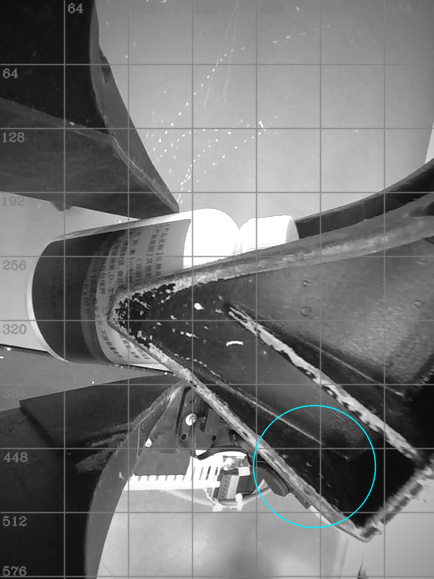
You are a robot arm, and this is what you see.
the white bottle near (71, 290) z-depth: 10.7 centimeters
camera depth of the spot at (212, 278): 8.0 centimeters
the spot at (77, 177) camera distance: 9.9 centimeters
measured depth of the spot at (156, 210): 13.7 centimeters
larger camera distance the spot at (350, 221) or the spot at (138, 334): the spot at (350, 221)
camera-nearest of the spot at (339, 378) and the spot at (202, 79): the spot at (339, 378)
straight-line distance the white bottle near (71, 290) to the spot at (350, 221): 9.4 centimeters
